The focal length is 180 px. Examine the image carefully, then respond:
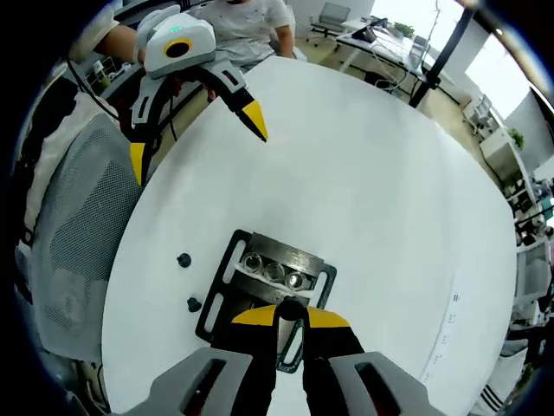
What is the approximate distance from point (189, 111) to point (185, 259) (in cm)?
155.4

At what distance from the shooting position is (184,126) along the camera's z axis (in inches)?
45.25

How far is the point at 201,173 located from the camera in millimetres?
251

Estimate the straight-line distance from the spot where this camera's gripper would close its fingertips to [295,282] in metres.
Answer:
0.045

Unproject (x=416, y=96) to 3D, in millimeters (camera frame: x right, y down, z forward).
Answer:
(503, -472, 448)

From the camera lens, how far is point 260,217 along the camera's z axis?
0.781 feet

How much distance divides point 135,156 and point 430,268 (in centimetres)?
44.6

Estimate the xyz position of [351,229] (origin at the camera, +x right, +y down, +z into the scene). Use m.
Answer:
(0.091, 0.013, 0.243)

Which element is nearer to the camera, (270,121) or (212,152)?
(212,152)

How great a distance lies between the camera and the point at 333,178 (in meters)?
0.265

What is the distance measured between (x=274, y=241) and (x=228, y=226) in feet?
0.255

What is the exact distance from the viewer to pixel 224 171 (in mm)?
254

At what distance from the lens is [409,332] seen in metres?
0.200

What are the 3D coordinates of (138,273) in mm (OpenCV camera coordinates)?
(-218, 80, 199)

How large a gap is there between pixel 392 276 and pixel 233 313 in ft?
0.722

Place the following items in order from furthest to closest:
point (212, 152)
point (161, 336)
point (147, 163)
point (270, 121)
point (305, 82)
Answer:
1. point (305, 82)
2. point (270, 121)
3. point (212, 152)
4. point (161, 336)
5. point (147, 163)

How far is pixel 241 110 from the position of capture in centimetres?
16.9

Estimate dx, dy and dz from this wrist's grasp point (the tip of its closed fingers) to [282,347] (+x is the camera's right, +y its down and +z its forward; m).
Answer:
(-0.008, 0.081, 0.045)

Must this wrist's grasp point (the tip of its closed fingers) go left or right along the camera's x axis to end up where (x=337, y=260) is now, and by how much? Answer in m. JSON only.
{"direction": "right", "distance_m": 0.063}

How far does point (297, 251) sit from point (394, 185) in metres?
0.214

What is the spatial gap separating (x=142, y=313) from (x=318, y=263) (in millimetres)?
263

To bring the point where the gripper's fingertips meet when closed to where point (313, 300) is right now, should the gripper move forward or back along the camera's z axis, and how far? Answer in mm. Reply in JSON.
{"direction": "forward", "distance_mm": 84}

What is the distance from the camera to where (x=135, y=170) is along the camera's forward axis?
0.143m

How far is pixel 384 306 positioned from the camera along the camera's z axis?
213 mm

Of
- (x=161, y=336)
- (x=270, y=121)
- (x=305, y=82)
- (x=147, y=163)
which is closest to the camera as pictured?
(x=147, y=163)

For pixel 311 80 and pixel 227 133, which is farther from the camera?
pixel 311 80

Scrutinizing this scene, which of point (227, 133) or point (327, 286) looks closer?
point (327, 286)
